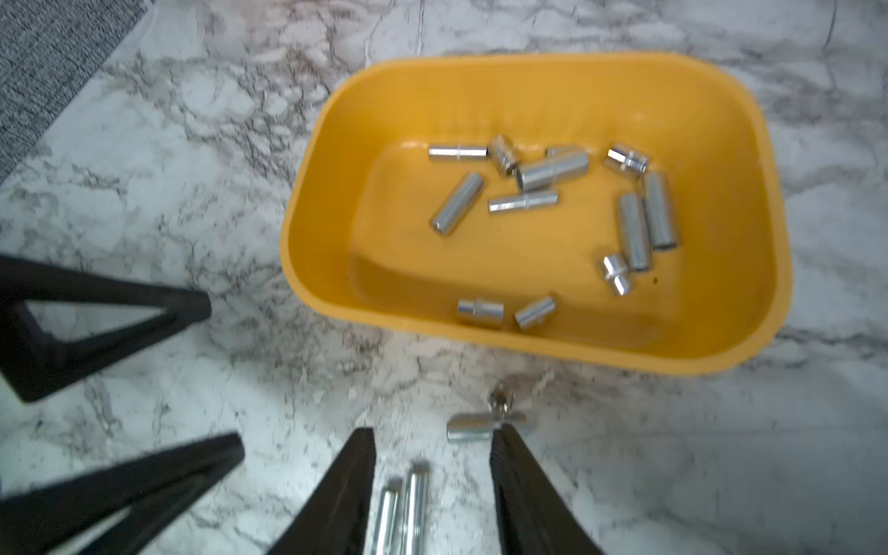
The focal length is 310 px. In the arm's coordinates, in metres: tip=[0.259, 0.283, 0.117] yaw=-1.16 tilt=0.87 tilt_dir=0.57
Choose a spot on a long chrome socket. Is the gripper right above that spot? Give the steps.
Long chrome socket: pixel (466, 191)
Going straight down, the gripper lands at: (465, 428)
Error right in the picture ≈ 0.007 m
Error up in the picture ≈ 0.150 m
Picture right, in the arm's axes = (cos(yaw), sin(yaw)) = (cos(-1.16), sin(-1.16)) = (0.399, -0.917)
Picture up, in the arm's axes = (-sin(yaw), cos(yaw)) = (0.917, 0.399)
Move = error right × picture right + error up × picture up = 0.007 × (0.399, -0.917) + 0.150 × (0.917, 0.399) = (0.140, 0.053) m
New position = tip + move = (0.259, 0.283) + (0.140, 0.053) = (0.399, 0.336) m
Distance to move = √(0.140² + 0.053²) = 0.150 m
Lined up (within 0.02 m)? 0.150 ≥ 0.02, so no
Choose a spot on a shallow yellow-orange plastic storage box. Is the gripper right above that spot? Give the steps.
Shallow yellow-orange plastic storage box: pixel (371, 268)
Going straight down, the gripper lands at: (465, 428)
Error right in the picture ≈ -0.068 m
Error up in the picture ≈ 0.103 m
Picture right, in the arm's axes = (cos(yaw), sin(yaw)) = (cos(-1.16), sin(-1.16)) = (0.399, -0.917)
Picture up, in the arm's axes = (-sin(yaw), cos(yaw)) = (0.917, 0.399)
Move = error right × picture right + error up × picture up = -0.068 × (0.399, -0.917) + 0.103 × (0.917, 0.399) = (0.067, 0.103) m
New position = tip + move = (0.259, 0.283) + (0.067, 0.103) = (0.326, 0.386) m
Distance to move = √(0.067² + 0.103²) = 0.123 m
Lined up (within 0.02 m)? 0.123 ≥ 0.02, so no
